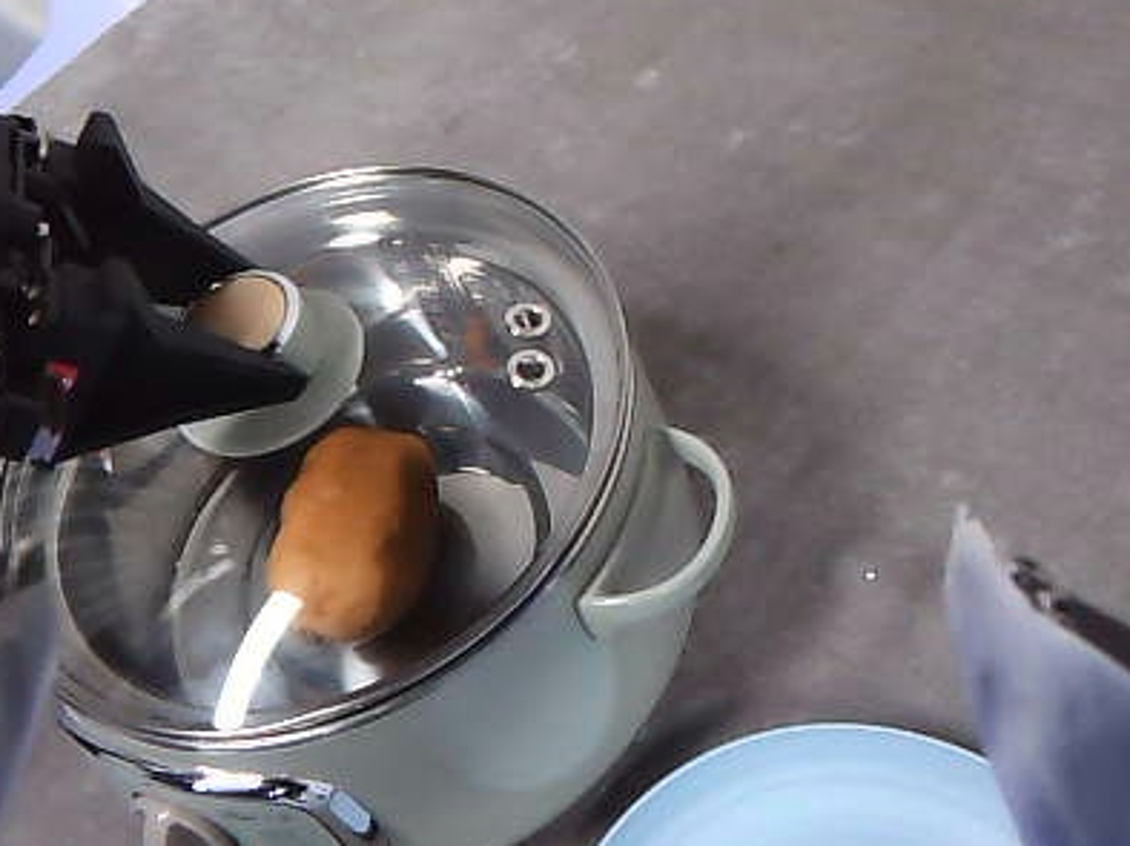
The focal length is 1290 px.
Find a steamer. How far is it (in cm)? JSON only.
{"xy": [434, 778], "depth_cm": 41.5}
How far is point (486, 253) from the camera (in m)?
0.504
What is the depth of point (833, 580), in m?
0.518
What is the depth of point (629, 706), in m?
0.455
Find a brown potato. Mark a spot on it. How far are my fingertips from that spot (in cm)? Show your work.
Where the fingertips would meet: pixel (512, 578), depth ≈ 13.4 cm
Brown potato: pixel (351, 529), depth ≈ 47.2 cm
Forward = object depth - fingertip depth = 47.2 - 13.4 = 33.8 cm
Right of the fingertips ≈ -5.9 cm
Down from the fingertips ≈ 4.7 cm
Straight-line distance = sqrt(forward^2 + right^2 + down^2) = sqrt(33.8^2 + (-5.9)^2 + 4.7^2) = 34.6 cm
